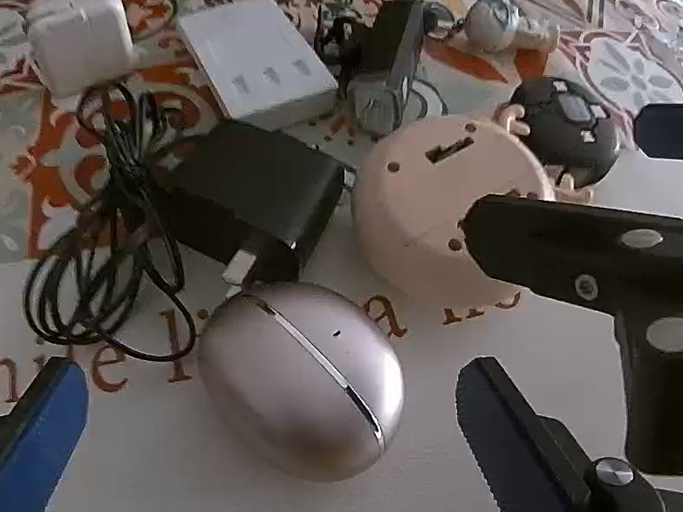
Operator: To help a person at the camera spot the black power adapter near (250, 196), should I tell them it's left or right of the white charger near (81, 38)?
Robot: right
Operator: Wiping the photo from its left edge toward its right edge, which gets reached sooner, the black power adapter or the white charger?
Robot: the white charger
